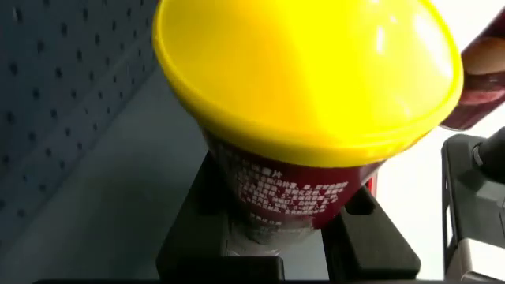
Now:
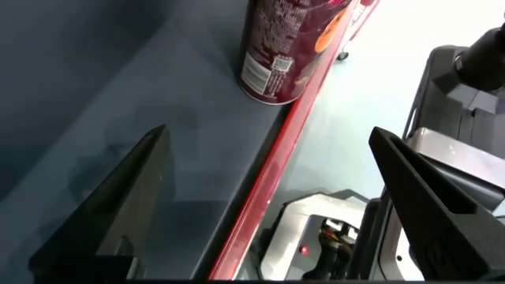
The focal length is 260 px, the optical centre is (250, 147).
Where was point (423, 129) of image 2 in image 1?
[468, 241]
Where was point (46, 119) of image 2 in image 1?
out of view
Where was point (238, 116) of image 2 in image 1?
out of view
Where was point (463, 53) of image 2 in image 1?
[478, 148]
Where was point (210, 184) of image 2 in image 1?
out of view
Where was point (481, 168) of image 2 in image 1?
out of view
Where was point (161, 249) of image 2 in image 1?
out of view
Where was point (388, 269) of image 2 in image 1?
out of view
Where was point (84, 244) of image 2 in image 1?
on the gripper
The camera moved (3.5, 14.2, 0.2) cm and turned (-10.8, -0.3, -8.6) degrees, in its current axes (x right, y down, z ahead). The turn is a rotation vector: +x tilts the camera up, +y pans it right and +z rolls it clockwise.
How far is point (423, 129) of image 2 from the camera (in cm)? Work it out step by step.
In image 1: (468, 241)
Lens distortion: small
Without the rotation = (468, 241) rotated by (10.8, 0.3, 8.6) degrees = (445, 218)
Parallax in y = 218 - 129 = 89 px
Pixels from centre = 218 - 147 = 71 px
Depth = (focal length * move down - pixels from centre * move ahead) / parallax = (260 * 14.2 - 71 * 0.2) / 89 = (3692 - 14.2) / 89 = 3677.8 / 89 = 41.3 cm
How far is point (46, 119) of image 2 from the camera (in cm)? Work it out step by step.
In image 1: out of view, so can't triangulate
Estimated depth: about 20.1 cm
